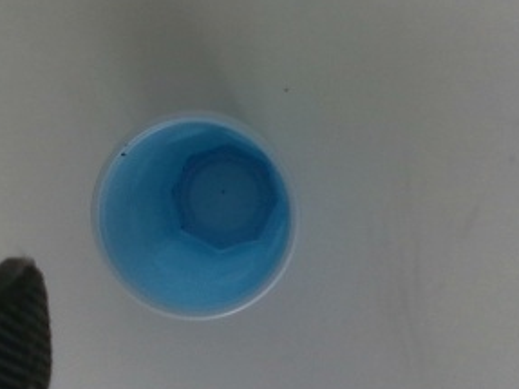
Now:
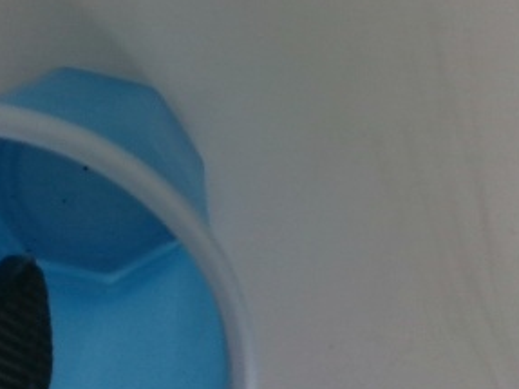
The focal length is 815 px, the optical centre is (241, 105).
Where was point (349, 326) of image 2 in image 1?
[337, 317]
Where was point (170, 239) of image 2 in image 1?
[255, 239]
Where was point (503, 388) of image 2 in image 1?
[410, 375]
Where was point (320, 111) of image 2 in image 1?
[347, 201]
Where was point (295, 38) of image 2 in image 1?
[343, 163]
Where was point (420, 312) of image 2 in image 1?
[375, 319]
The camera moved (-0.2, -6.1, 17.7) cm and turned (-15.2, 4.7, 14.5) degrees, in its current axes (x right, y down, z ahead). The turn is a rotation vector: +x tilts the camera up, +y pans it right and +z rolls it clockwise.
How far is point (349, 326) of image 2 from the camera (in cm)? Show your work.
Same point in image 1: (337, 317)
Lens distortion: small
Corrected for the turn = (337, 317) rotated by (15.2, -4.7, -14.5) degrees = (290, 76)
Parallax in y = 76 - 326 = -250 px
Pixels from centre = 76 - 105 = -29 px
Depth = (focal length × move down - pixels from centre × move ahead) / parallax = (815 × (-6.1) - (-29) × 17.7) / (-250) = (-4971.5 - (-513.3)) / (-250) = -4458.2 / (-250) = 17.8 cm
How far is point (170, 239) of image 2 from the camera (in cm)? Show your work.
Same point in image 1: (255, 239)
Lens distortion: small
Corrected for the turn = (255, 239) rotated by (15.2, -4.7, -14.5) degrees = (194, 24)
Parallax in y = 24 - 239 = -215 px
Pixels from centre = 24 - 105 = -81 px
Depth = (focal length × move down - pixels from centre × move ahead) / parallax = (815 × (-6.1) - (-81) × 17.7) / (-215) = (-4971.5 - (-1433.7)) / (-215) = -3537.8 / (-215) = 16.5 cm
